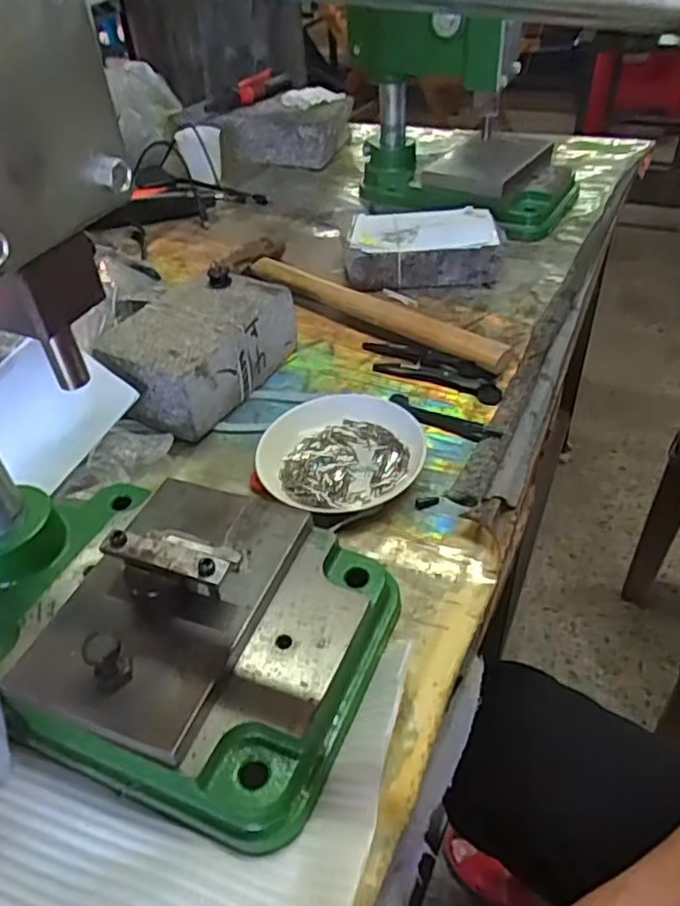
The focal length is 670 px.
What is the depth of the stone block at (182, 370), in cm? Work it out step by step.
Edge pixels: (127, 416), (292, 302)
Physical size ≈ 16.8 cm
Size in the image = √((292 − 127)² + (416 − 302)²) = 201 px
Distance = focal length × physical size / size in the image = 670 × 16.8 / 201 = 56.0 cm
